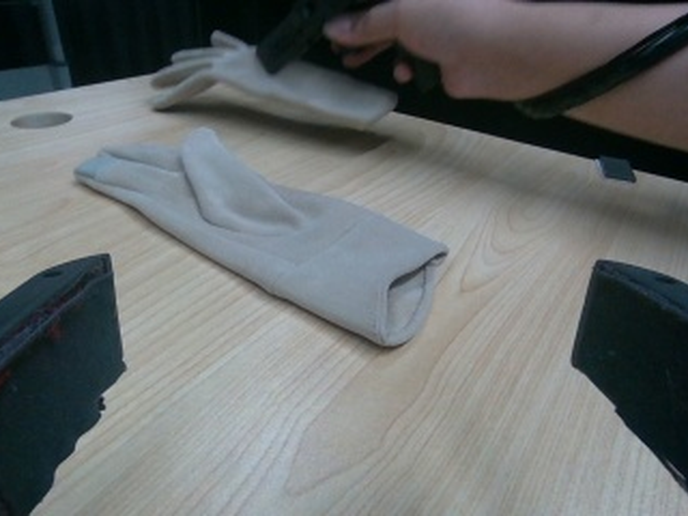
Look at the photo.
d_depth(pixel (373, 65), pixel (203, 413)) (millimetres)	227
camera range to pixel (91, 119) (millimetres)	402
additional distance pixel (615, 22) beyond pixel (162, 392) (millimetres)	109
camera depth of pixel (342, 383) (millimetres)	173
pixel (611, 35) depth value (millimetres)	269
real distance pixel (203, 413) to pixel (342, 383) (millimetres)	51
